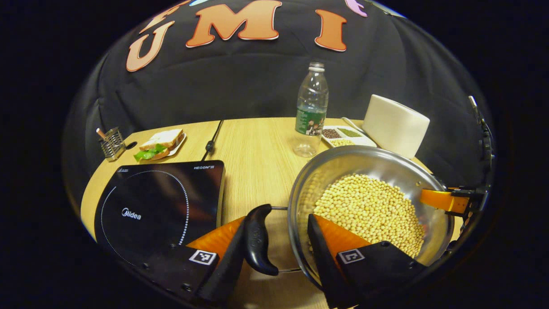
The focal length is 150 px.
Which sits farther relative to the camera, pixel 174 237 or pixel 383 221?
pixel 383 221

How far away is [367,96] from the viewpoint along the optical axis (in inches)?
22.61

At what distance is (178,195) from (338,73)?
714 mm

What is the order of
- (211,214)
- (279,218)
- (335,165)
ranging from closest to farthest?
(211,214), (279,218), (335,165)

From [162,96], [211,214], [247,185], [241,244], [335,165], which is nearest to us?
[241,244]

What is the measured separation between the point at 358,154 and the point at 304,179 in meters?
0.124

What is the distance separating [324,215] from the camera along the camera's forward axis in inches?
6.39

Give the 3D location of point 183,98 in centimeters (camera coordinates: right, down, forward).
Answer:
(-38.6, -27.0, 47.5)

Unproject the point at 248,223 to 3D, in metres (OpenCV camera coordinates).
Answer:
(-0.023, 0.069, 0.112)

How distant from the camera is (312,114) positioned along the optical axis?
256mm

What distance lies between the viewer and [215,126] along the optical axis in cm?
44.0

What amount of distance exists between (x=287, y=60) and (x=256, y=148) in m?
0.434

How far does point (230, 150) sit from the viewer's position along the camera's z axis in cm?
32.0

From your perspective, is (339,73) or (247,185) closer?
(247,185)

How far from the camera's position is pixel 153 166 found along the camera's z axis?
17.8 centimetres

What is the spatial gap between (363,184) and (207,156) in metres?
0.321

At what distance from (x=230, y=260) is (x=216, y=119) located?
60.1 centimetres

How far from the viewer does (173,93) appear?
1.472 ft

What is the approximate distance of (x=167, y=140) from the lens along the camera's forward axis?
0.285 meters

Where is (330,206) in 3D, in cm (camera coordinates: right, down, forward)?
(7.6, 8.0, 17.3)

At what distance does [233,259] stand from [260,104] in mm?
584

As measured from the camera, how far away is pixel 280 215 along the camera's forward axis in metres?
0.182
